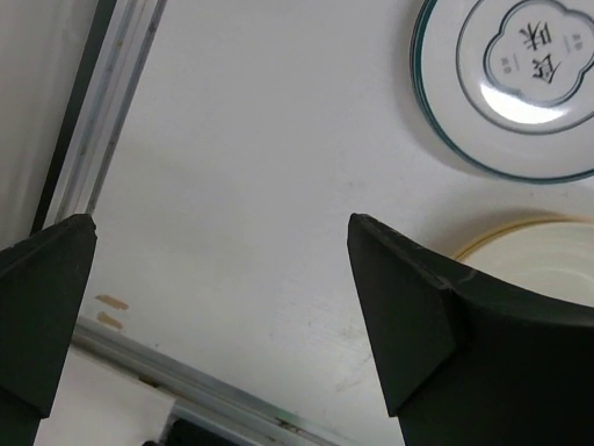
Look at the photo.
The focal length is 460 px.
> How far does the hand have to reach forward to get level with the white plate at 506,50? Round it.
19 centimetres
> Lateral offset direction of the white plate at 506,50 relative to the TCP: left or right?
Right
